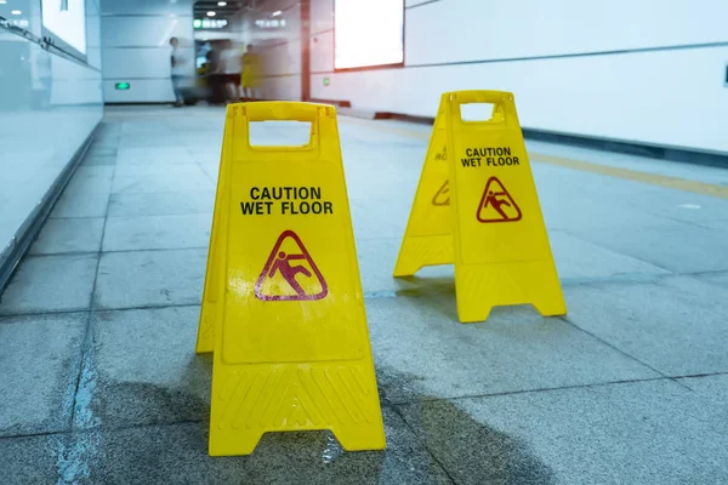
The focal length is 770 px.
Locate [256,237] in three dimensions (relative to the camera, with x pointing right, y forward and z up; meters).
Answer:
(-0.29, 2.06, 0.01)

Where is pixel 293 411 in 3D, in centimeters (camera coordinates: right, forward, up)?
(-18, 197, -43)

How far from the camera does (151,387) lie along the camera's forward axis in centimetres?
232

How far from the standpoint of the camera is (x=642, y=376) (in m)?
2.44

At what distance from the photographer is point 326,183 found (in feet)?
6.87

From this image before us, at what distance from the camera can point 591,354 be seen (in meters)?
2.63

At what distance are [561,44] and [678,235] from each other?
557 cm

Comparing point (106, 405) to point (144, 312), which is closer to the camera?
point (106, 405)

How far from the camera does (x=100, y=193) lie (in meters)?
6.19

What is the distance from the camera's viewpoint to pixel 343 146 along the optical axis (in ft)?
33.2

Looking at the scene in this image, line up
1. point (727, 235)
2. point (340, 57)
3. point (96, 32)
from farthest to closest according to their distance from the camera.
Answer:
point (340, 57) → point (96, 32) → point (727, 235)

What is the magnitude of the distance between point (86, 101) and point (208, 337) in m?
8.51

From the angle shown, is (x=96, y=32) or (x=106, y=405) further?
(x=96, y=32)

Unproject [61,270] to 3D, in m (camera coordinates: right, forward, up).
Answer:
(-1.47, 3.73, -0.14)

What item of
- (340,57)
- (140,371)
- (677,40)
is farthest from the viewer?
(340,57)

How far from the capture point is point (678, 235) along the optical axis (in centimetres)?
452

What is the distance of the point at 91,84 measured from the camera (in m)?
11.8

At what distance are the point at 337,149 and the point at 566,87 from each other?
805 centimetres

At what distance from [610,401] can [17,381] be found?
1794 mm

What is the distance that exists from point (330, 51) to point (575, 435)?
62.0ft

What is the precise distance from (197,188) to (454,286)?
3.44m

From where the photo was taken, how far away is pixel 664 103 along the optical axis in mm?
7949
